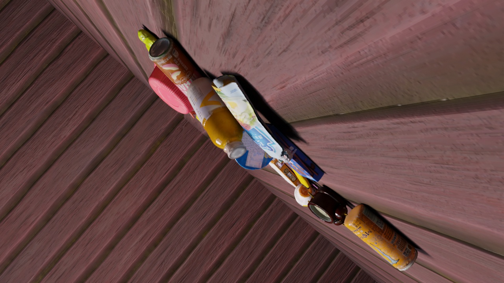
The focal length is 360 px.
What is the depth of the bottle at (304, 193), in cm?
100.6
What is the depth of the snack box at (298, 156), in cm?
76.4
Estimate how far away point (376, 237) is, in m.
0.71
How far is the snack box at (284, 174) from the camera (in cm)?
109.4
